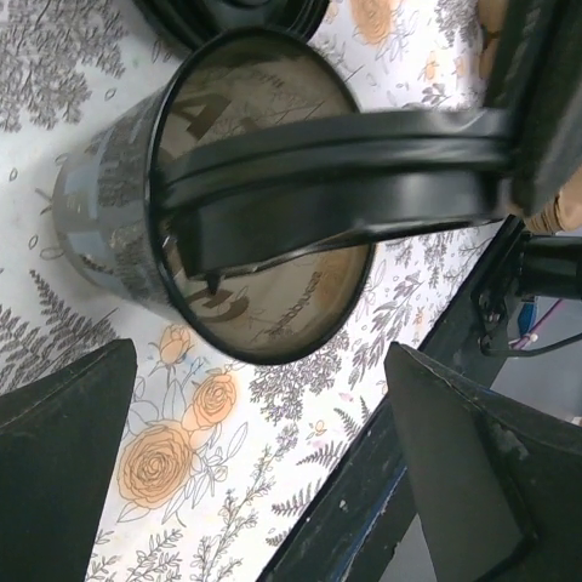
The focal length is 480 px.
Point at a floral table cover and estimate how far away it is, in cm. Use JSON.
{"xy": [0, 84], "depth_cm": 16.1}
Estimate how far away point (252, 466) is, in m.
0.265
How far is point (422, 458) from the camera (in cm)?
11.6
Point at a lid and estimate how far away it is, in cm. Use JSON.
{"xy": [189, 23], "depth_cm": 17.1}
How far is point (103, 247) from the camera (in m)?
0.132
